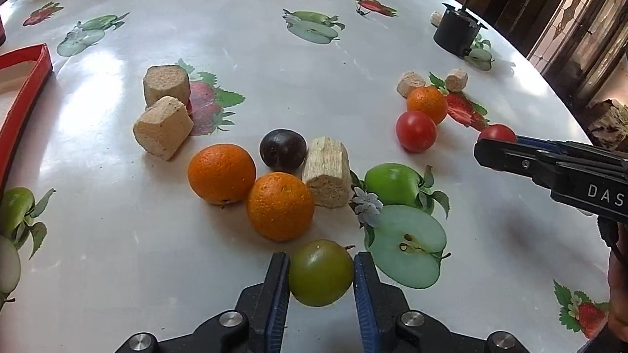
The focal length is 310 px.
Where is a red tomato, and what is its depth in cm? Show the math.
Location: (416, 131)
Endpoints: (416, 110), (416, 152)
Size in the image = 152 - 110 = 42 px
True size ≈ 3.2 cm
Depth = focal length · true size / size in the image = 310 · 3.2 / 42 = 23.6 cm
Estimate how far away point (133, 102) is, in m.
0.194
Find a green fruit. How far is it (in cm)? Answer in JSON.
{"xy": [320, 267], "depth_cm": 11.2}
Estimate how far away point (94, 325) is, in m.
0.106
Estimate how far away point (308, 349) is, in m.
0.131
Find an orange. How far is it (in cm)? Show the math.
Location: (279, 202)
Endpoints: (249, 193), (311, 220)
Size in the image = √((311 - 249)² + (220 - 193)²) = 68 px
True size ≈ 3.3 cm
Depth = focal length · true size / size in the image = 310 · 3.3 / 68 = 15.0 cm
